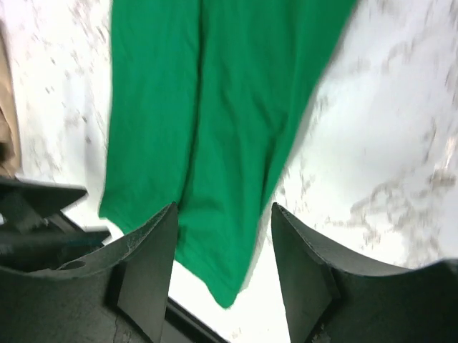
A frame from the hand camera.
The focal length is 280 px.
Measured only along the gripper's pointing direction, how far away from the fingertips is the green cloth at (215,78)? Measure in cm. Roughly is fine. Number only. 10
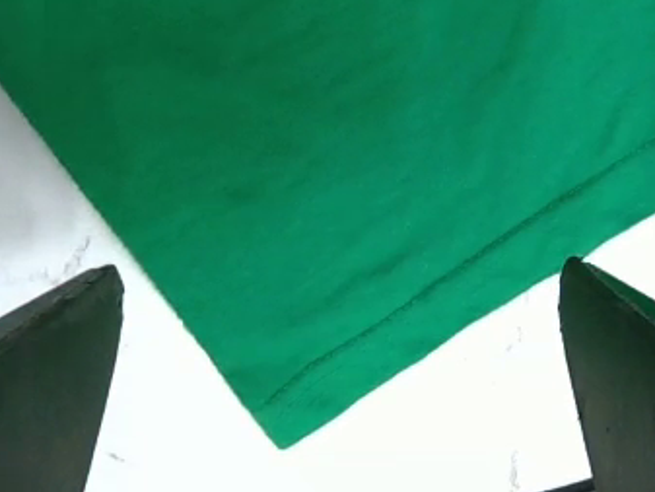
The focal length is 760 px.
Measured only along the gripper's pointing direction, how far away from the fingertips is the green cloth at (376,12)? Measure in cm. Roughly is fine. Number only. 5
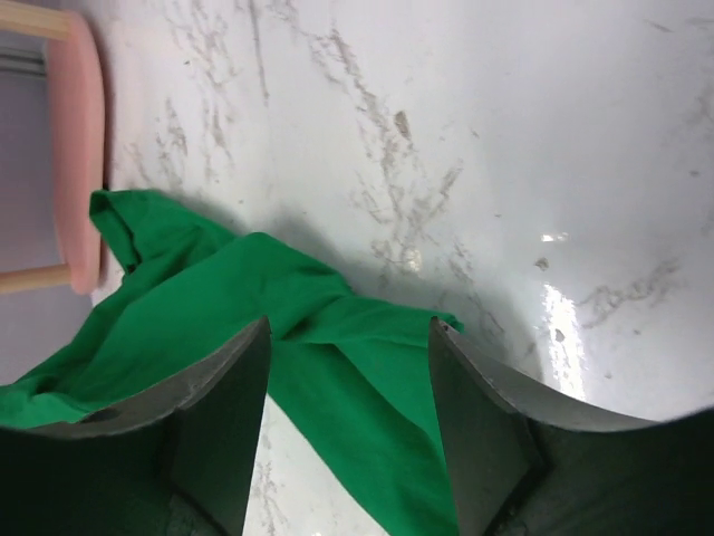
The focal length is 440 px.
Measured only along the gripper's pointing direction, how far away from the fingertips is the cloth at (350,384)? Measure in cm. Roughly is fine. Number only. 2
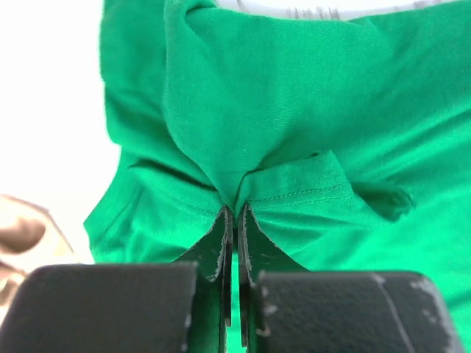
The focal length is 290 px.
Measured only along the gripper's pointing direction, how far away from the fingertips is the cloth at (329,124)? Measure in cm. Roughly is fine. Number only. 5
